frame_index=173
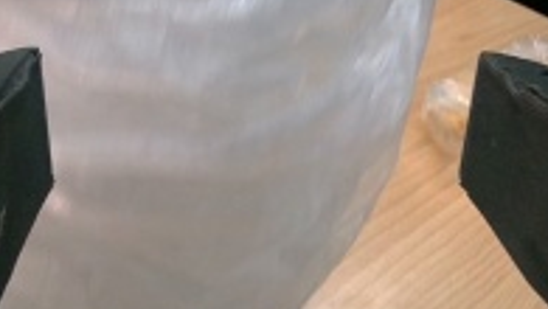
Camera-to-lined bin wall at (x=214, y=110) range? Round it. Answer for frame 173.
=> ~0.13 m
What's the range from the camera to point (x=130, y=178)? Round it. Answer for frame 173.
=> ~0.13 m
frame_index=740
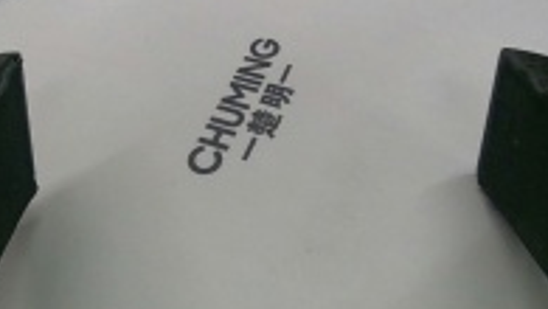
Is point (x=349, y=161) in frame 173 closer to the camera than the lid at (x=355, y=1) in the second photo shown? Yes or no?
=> no
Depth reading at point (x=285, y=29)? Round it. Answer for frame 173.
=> ~0.12 m
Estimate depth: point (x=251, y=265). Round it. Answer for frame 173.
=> ~0.17 m
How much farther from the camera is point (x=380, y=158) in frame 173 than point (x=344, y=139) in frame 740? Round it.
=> 0.08 m
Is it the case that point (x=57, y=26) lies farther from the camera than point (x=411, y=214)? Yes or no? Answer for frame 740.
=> yes
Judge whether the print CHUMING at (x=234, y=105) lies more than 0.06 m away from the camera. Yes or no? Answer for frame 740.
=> yes
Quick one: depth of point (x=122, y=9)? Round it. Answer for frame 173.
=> ~0.11 m
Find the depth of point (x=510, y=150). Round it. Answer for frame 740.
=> ~0.09 m
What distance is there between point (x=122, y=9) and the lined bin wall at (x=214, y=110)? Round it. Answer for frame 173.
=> ~0.03 m
